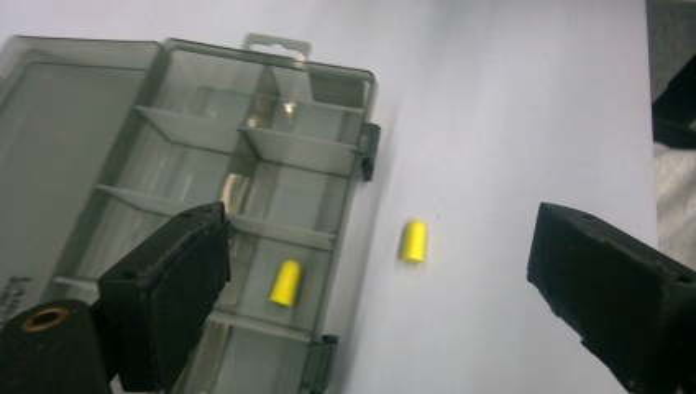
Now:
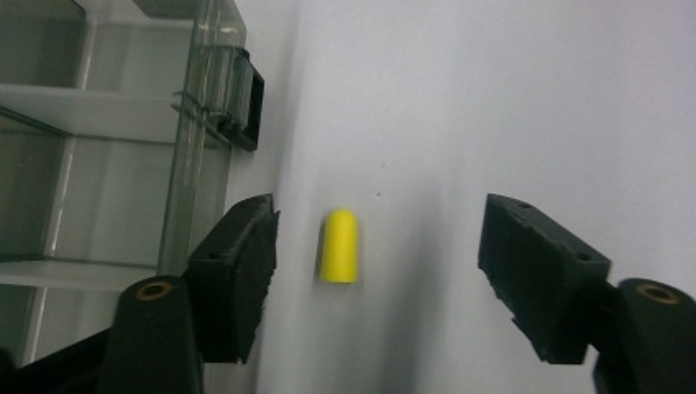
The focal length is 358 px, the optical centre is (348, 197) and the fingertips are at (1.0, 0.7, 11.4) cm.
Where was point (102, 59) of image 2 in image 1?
[284, 120]
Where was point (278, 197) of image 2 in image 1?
[378, 211]
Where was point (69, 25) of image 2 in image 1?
[268, 99]
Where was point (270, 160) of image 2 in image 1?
[375, 188]
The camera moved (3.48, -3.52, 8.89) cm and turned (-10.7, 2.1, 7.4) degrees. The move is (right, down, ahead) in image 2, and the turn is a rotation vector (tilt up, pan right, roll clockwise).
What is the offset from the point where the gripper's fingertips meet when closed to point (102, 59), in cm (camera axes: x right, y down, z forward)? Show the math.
Match in image 1: (284, 120)
Lens distortion: small
Without the rotation = (284, 120) rotated by (10.7, -2.1, -7.4) degrees = (252, 56)
Disparity in x = 252 - 102 = 150 px
Pixels from centre = 252 - 348 = -96 px
Depth = (focal length × move right - pixels from centre × move ahead) / disparity = (358 × 3.48 - (-96) × 8.89) / 150 = (1245.84 - (-853.44)) / 150 = 2099.28 / 150 = 14.0 cm
Right of the camera = (x - centre x) × depth / focal length = (102 - 348) × 14.0 / 358 = -9.6 cm
Down from the camera = (y - centre y) × depth / focal length = (59 - 197) × 14.0 / 358 = -5.4 cm
From the fingertips = (right, down, depth) - fingertips = (-9.6, -5.4, 14.0) - (1.0, 0.7, 11.4) = (-10.6, -6.1, 2.6) cm
Would closing now pinch that exact spot? no
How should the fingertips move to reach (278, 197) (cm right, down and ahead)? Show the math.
Match in image 1: (378, 211)
Lens distortion: small
Without the rotation = (378, 211) rotated by (10.7, -2.1, -7.4) degrees = (362, 141)
Disparity in x = 362 - 278 = 84 px
Pixels from centre = 362 - 348 = 14 px
Depth = (focal length × move right - pixels from centre × move ahead) / disparity = (358 × 3.48 - 14 × 8.89) / 84 = (1245.84 - 124.46) / 84 = 1121.38 / 84 = 13.3 cm
Right of the camera = (x - centre x) × depth / focal length = (278 - 348) × 13.3 / 358 = -2.6 cm
Down from the camera = (y - centre y) × depth / focal length = (197 - 197) × 13.3 / 358 = 0.0 cm
From the fingertips = (right, down, depth) - fingertips = (-2.6, 0.0, 13.3) - (1.0, 0.7, 11.4) = (-3.6, -0.7, 1.9) cm
Would closing now pinch that exact spot? no
